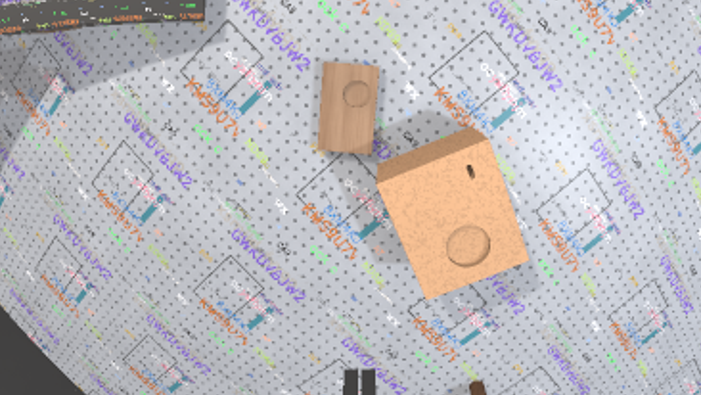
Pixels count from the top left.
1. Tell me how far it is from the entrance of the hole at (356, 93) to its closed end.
roughly 0.006 meters
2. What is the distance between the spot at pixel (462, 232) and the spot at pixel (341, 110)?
roughly 0.151 meters
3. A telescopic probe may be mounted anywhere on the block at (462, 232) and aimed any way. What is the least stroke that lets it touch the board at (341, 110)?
roughly 0.013 meters
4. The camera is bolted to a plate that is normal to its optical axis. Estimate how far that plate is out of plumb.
roughly 73°
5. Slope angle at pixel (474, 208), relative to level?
roughly 0°
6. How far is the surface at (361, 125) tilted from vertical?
roughly 90°
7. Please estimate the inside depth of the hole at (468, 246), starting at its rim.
roughly 0.007 meters
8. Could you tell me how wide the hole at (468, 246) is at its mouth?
roughly 0.038 meters
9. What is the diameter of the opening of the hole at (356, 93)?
roughly 0.025 meters
